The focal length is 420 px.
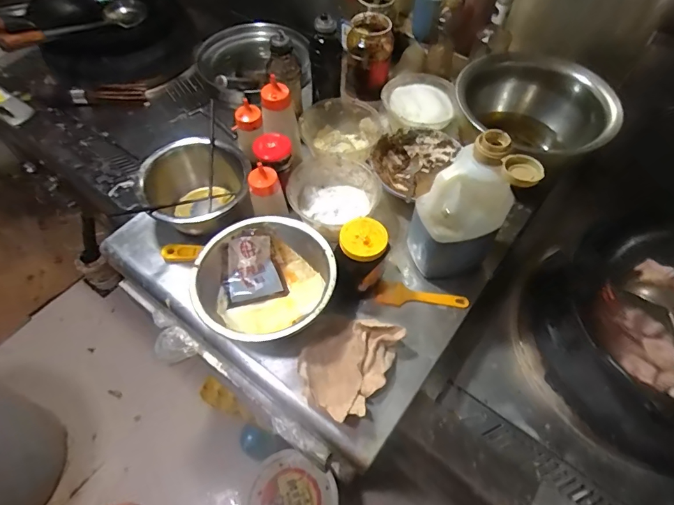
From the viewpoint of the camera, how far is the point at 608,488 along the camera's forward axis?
662mm

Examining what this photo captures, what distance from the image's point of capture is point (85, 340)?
62.70 inches

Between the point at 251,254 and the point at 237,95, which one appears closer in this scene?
the point at 251,254

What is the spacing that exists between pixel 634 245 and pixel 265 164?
64.0 centimetres

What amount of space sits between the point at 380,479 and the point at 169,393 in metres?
0.761

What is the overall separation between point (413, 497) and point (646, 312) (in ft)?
2.988

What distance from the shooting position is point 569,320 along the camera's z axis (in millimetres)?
669

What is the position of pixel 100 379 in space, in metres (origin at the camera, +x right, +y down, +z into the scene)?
(-0.859, 0.462, 1.523)

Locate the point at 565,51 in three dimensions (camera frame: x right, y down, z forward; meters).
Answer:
(0.560, -0.494, 1.013)

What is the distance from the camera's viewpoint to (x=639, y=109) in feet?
3.256

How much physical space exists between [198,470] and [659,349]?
1315 millimetres

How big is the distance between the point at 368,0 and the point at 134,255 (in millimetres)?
761

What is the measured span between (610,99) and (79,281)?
6.010 feet

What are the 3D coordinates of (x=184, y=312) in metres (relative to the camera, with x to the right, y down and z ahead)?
(-0.257, 0.101, 0.707)

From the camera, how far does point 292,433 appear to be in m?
0.622

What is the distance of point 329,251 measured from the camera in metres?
0.660

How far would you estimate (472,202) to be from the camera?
583 mm

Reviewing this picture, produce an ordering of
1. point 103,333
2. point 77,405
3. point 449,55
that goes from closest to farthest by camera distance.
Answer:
point 449,55 → point 77,405 → point 103,333

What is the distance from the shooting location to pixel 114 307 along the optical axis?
1.656m

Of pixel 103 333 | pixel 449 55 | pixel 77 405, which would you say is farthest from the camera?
pixel 103 333

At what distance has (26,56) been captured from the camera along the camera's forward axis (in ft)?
4.065

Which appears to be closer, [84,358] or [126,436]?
[126,436]
